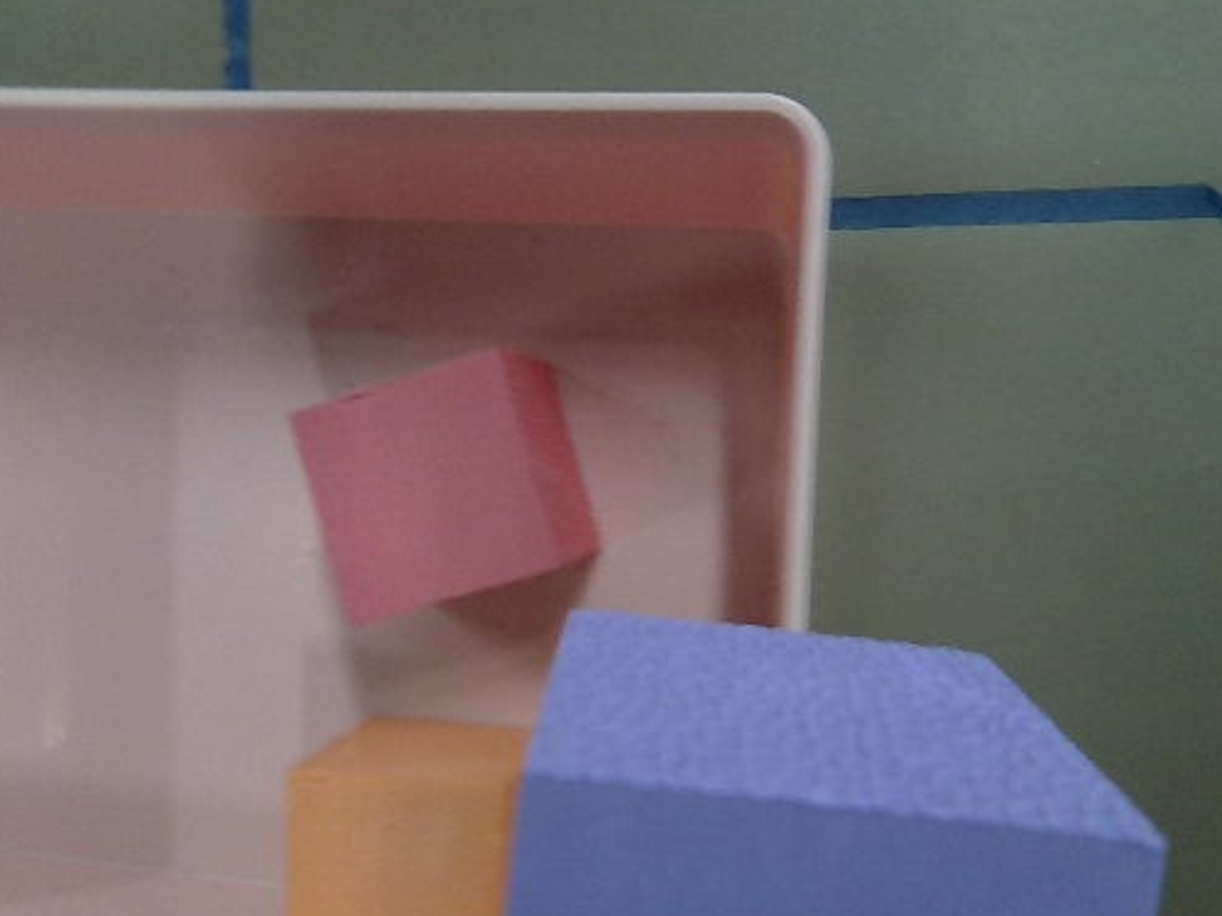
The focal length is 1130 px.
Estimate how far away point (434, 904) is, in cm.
30.4
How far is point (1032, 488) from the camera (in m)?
0.342
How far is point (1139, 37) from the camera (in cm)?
33.8
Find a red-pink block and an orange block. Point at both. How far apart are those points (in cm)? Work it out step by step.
Red-pink block: pixel (444, 476), depth ≈ 30.4 cm
Orange block: pixel (400, 807), depth ≈ 30.6 cm
Difference in the image plane ≈ 9.0 cm
Depth difference = 30.6 − 30.4 = 0.2 cm
Distance = √(difference in the image plane² + depth difference²) = √(9.0² + 0.2²) = 9.0 cm
